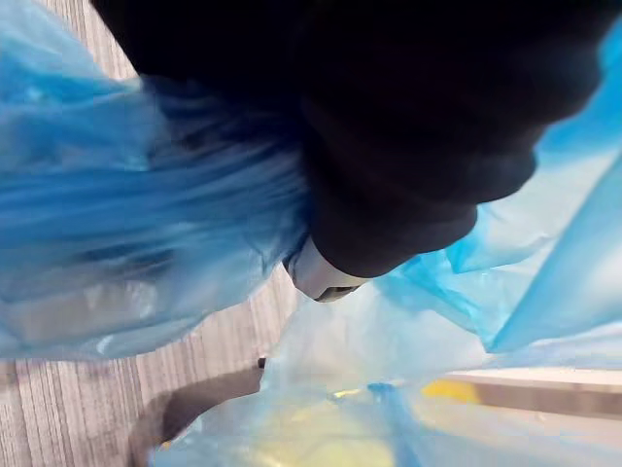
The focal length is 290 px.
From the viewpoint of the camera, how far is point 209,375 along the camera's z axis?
2.222 ft

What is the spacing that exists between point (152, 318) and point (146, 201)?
0.053 meters

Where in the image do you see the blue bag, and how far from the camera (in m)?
(117, 223), 0.096 m

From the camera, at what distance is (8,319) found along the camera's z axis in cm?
9.9

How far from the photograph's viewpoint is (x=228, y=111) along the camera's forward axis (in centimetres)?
8.8

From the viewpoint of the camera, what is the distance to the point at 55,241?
0.094m

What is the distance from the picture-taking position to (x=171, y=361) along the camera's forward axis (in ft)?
2.045

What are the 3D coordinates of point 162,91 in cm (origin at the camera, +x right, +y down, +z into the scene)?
(-4.8, -4.6, 9.1)

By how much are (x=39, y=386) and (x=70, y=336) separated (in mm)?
478

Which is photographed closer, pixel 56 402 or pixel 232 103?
pixel 232 103

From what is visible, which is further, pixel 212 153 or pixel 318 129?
pixel 212 153

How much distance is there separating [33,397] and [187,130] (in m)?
0.632

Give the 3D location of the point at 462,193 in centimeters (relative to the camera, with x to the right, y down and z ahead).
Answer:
(3.2, -1.1, 6.6)

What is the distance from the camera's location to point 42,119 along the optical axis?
118mm

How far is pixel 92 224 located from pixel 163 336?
0.450ft

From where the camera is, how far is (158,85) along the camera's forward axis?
9.0 cm

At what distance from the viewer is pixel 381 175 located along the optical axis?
6.5cm

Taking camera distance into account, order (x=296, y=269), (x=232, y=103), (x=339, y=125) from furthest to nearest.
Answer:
(x=296, y=269), (x=232, y=103), (x=339, y=125)
